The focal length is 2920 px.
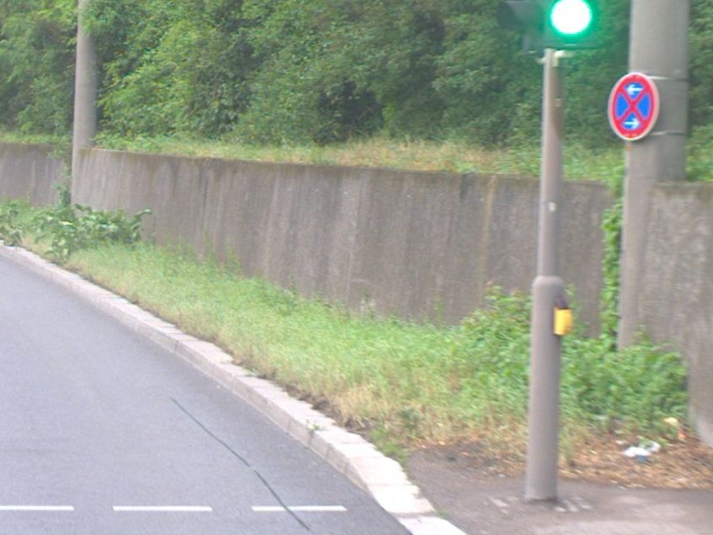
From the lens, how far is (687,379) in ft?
56.1

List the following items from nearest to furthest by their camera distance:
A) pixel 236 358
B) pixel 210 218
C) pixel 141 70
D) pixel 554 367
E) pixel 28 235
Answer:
pixel 554 367 < pixel 236 358 < pixel 210 218 < pixel 28 235 < pixel 141 70

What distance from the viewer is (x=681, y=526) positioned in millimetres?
14449

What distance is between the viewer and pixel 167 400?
68.1ft

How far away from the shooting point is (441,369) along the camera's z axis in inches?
765

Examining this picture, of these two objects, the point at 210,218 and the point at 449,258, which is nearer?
the point at 449,258

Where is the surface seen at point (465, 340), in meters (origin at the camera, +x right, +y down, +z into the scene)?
(0.77, 0.51, 20.67)

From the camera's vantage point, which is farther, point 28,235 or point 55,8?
point 55,8

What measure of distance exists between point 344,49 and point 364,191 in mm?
1745

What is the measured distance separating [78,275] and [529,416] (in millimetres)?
19802

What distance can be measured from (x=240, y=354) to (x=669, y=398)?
6.97 meters

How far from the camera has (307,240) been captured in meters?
30.0

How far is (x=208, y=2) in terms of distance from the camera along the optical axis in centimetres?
3762

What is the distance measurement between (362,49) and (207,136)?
11.6 m

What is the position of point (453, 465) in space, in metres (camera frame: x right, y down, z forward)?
(0.53, 1.09, 16.24)

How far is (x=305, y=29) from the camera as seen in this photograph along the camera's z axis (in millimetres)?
34932

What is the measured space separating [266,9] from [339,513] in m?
24.1

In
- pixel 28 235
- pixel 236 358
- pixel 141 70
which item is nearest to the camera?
pixel 236 358

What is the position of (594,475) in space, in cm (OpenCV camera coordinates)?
(128, 111, 1580)

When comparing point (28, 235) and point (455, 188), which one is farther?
point (28, 235)

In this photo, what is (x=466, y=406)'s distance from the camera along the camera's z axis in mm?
17641

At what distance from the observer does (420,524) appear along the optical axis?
47.2ft

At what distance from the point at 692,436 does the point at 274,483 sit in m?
2.39
